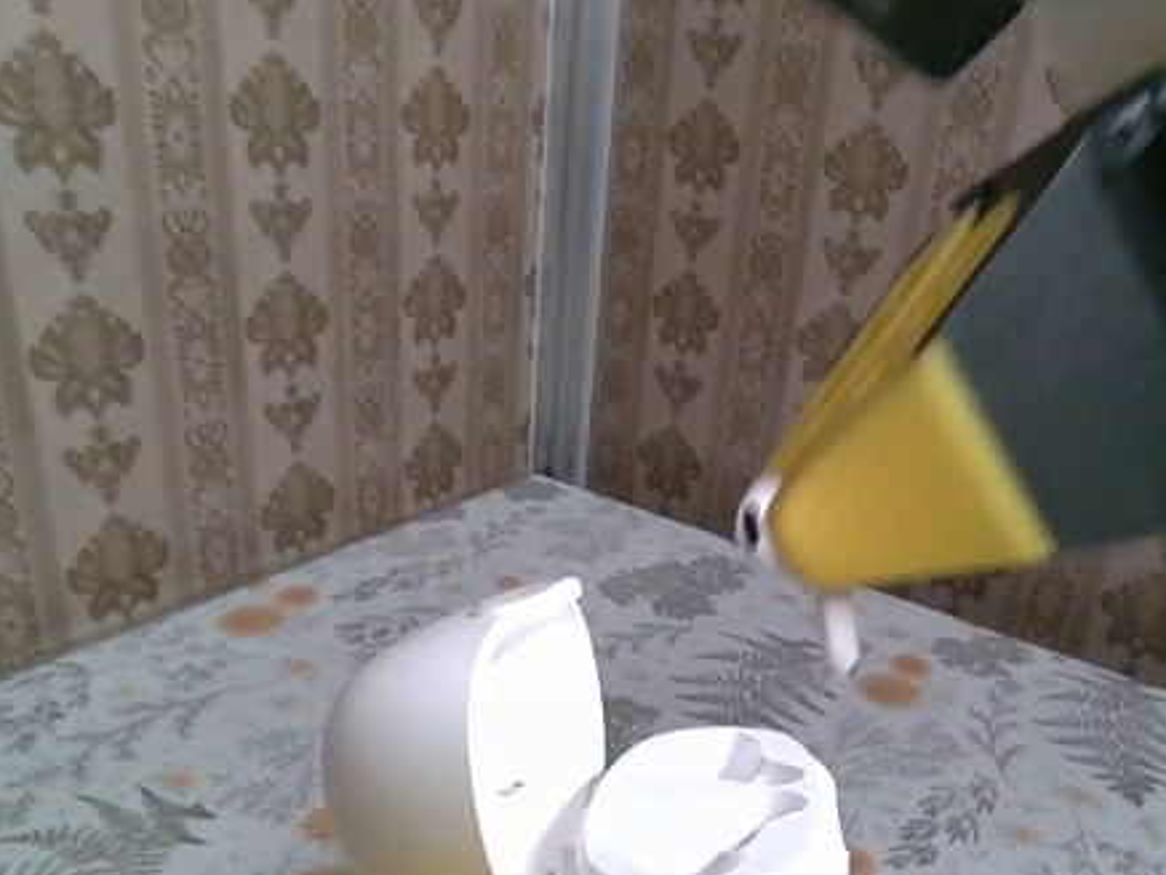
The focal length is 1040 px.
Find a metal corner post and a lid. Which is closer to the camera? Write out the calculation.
Metal corner post: pixel (564, 278), depth ≈ 92.2 cm
Lid: pixel (465, 740), depth ≈ 6.6 cm
Comparison: 6.6 < 92.2
Answer: lid
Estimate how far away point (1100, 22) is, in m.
0.18
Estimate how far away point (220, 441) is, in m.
0.70
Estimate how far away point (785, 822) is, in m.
0.07
